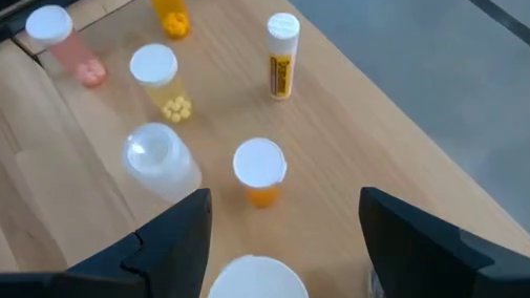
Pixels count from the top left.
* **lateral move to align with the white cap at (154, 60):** Left 7cm
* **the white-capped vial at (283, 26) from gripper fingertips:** 12cm
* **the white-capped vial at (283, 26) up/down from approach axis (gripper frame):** Up 5cm
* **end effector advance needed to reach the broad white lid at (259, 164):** 6cm
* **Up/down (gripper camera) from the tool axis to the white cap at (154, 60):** Up
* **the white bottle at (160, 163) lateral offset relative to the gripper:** Left 6cm
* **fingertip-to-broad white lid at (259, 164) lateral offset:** Left 1cm
